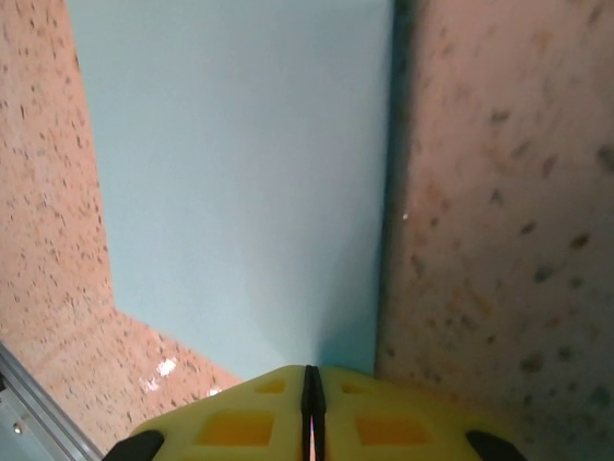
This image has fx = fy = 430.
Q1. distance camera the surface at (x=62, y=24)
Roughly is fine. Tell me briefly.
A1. The distance between the lens and the surface at (x=62, y=24) is 113 mm.

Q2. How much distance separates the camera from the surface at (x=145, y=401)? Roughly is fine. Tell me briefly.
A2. The surface at (x=145, y=401) has a depth from the camera of 171 mm.

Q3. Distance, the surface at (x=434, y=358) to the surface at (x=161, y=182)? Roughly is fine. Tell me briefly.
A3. The surface at (x=434, y=358) and the surface at (x=161, y=182) sit about 76 mm from each other.

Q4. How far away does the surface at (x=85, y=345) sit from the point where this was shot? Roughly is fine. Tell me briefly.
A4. The surface at (x=85, y=345) has a depth from the camera of 190 mm.

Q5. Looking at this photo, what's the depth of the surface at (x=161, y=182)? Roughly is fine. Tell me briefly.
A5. Relative to the camera, the surface at (x=161, y=182) sits at a depth of 108 mm.

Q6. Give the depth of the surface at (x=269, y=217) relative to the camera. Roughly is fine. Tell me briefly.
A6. Looking through the camera, the surface at (x=269, y=217) is about 88 mm away.

